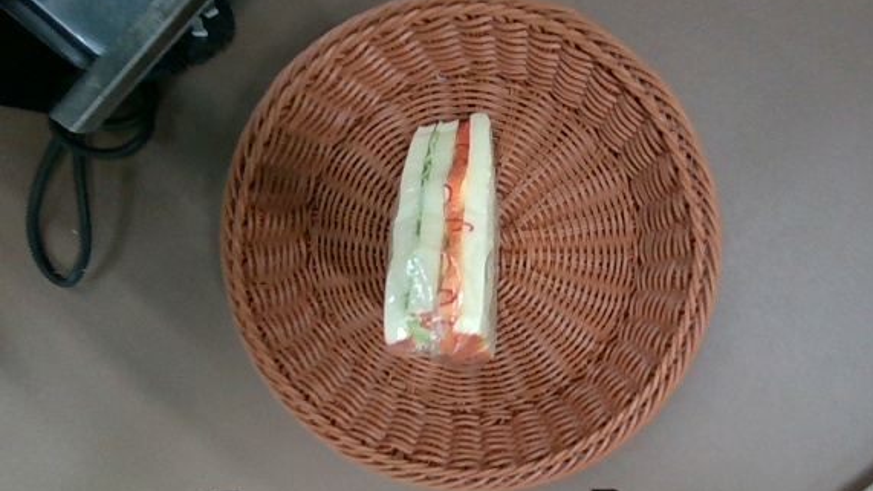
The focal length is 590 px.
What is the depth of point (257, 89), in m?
0.39
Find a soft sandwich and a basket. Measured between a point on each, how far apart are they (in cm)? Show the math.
Soft sandwich: pixel (444, 237), depth ≈ 29.7 cm
Basket: pixel (629, 120), depth ≈ 33.8 cm
Difference across the image ≈ 12.5 cm
Depth difference = 33.8 - 29.7 = 4.1 cm
Straight-line distance = √(difference across the image² + depth difference²) = √(12.5² + 4.1²) = 13.2 cm
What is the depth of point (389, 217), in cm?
38.2
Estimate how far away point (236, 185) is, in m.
0.35
